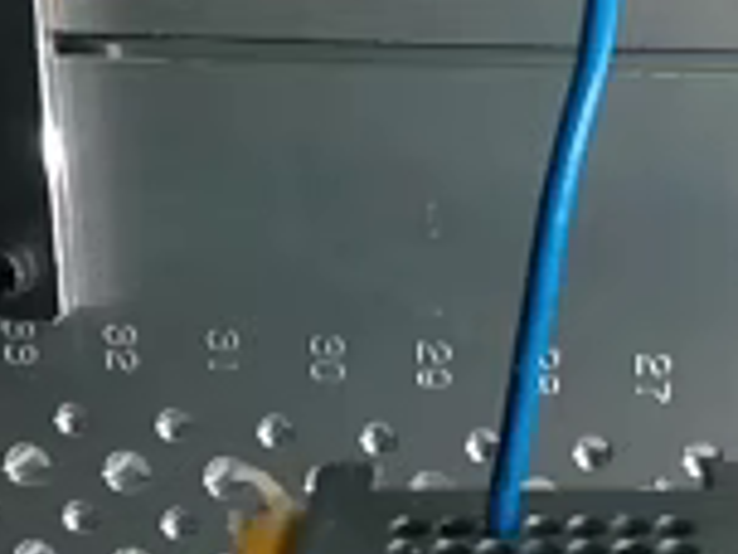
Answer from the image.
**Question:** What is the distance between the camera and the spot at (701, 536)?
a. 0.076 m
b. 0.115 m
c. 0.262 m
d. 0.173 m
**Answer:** b.

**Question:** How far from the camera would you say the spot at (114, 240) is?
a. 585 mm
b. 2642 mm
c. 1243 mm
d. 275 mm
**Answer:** d.

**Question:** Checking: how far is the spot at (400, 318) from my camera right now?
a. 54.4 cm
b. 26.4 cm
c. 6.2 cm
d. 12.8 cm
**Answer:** b.

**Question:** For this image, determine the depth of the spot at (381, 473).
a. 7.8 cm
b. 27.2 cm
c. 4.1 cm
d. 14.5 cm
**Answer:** b.

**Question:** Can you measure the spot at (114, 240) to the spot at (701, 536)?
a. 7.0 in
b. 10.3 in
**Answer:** a.

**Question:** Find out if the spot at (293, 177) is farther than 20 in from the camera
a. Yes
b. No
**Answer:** b.

